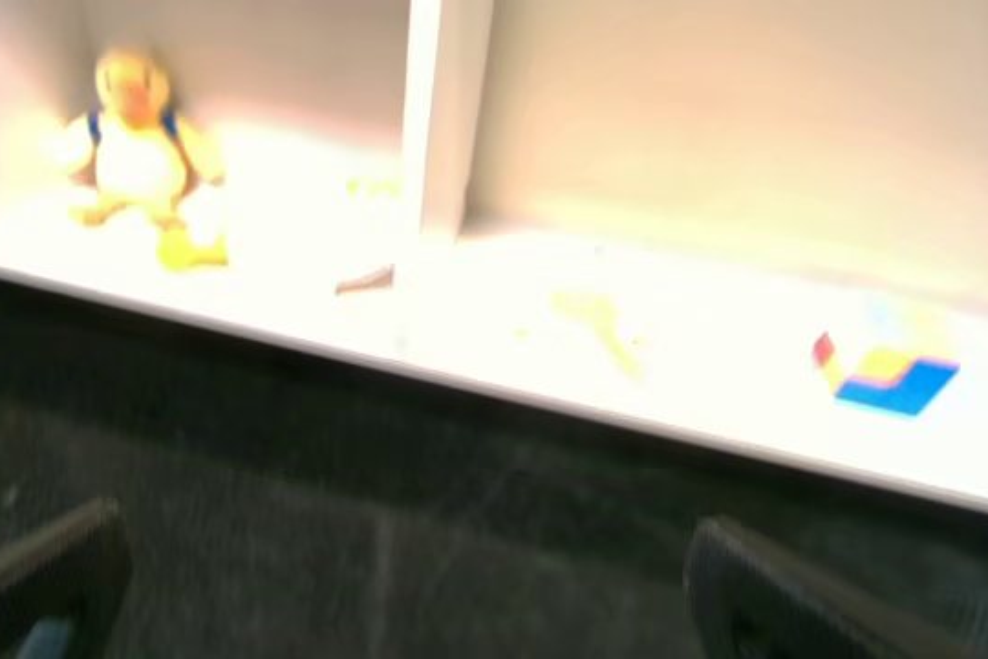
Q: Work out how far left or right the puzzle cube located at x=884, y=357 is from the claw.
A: right 26.1 cm
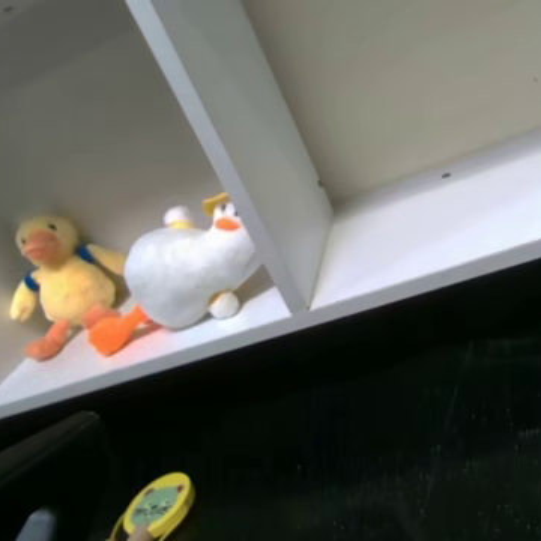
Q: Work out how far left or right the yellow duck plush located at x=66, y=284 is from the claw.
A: left 26.3 cm
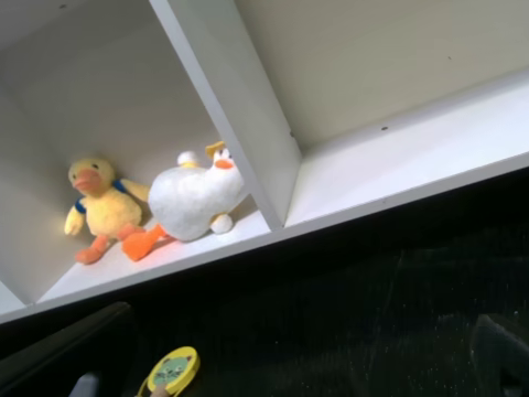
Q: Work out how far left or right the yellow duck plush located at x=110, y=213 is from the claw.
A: left 25.8 cm
